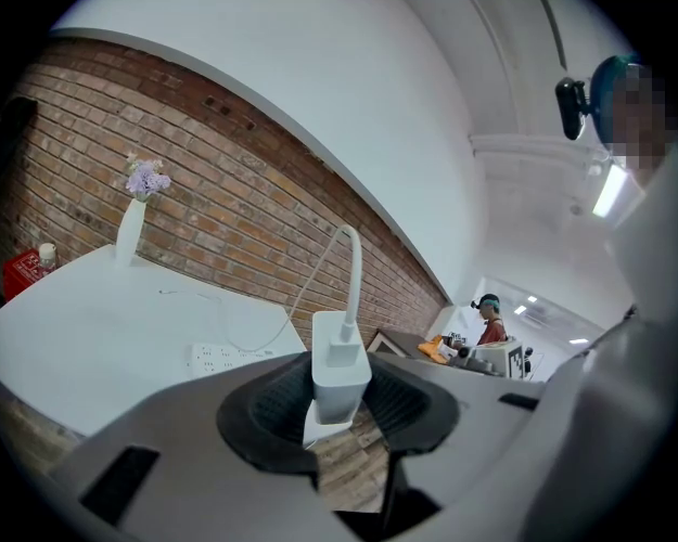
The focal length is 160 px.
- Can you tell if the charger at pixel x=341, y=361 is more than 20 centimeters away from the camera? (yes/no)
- No
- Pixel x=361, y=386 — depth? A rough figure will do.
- Pixel x=361, y=386 sits about 8 centimeters away.
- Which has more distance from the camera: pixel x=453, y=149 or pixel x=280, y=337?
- It would be pixel x=453, y=149.
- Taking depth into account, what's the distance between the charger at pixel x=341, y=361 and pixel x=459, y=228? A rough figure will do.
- Just about 185 centimeters.
